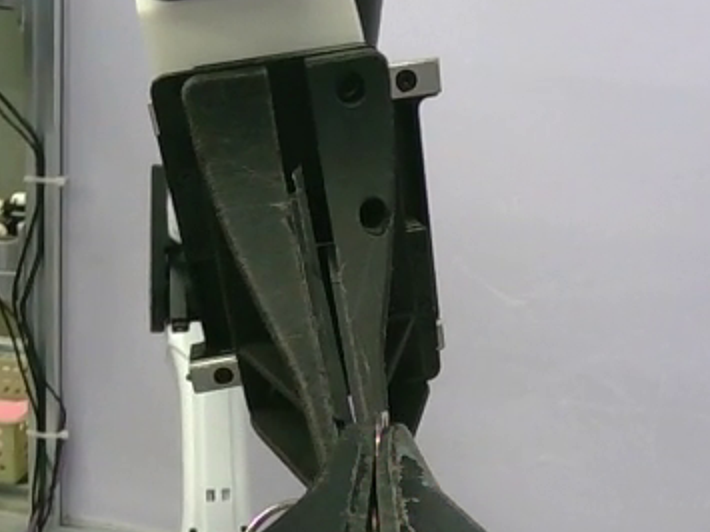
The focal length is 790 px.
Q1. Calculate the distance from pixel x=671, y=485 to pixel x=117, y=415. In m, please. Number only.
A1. 0.588

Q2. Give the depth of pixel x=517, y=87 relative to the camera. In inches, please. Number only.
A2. 29.1

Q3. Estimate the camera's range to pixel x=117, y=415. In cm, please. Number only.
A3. 81.9

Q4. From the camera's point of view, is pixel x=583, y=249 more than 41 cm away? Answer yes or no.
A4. Yes.

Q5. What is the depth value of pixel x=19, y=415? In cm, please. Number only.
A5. 94.1

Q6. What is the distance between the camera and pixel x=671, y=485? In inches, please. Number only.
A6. 31.2

